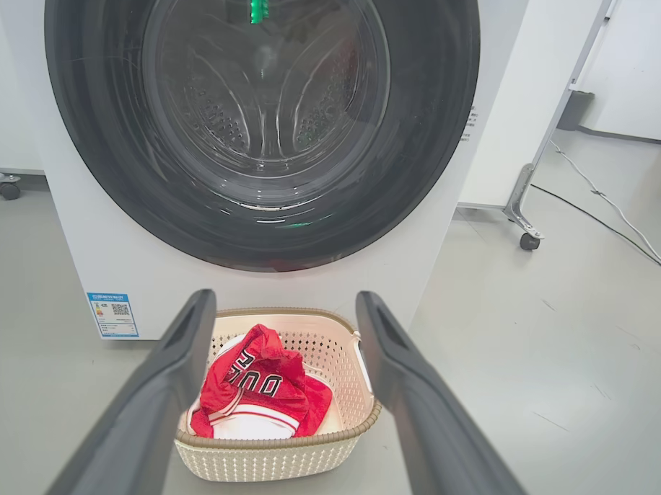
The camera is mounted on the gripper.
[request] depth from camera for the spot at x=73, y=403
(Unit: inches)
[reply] 20.2 in
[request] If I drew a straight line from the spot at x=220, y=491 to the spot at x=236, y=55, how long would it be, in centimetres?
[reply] 57.2 cm
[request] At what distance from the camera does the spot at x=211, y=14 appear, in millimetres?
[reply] 403 mm
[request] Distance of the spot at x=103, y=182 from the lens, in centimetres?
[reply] 42.0 cm
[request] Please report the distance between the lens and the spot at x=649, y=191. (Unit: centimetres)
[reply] 198.6 cm
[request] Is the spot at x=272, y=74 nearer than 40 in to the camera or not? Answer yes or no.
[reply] Yes
